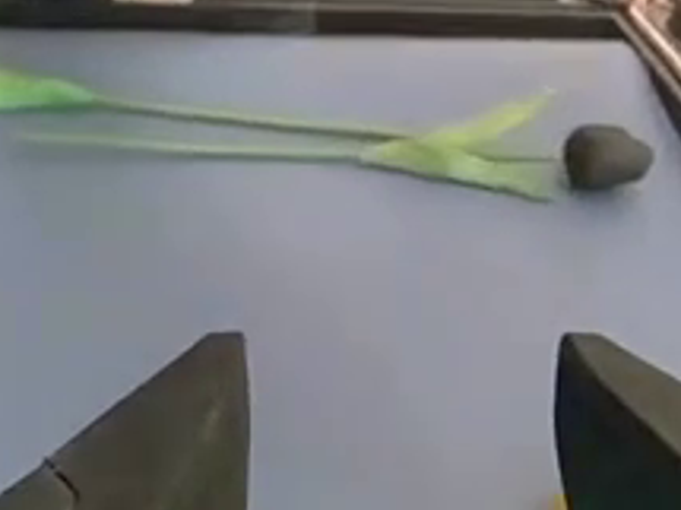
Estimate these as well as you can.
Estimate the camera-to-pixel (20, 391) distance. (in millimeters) 403 millimetres
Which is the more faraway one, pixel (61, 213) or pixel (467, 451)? Pixel (61, 213)
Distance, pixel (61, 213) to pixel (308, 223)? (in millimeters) 119 millimetres
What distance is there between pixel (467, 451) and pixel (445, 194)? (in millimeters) 168 millimetres
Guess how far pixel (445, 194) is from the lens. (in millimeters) 542 millimetres
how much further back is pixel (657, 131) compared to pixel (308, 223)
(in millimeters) 111 millimetres
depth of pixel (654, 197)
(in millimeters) 568 millimetres
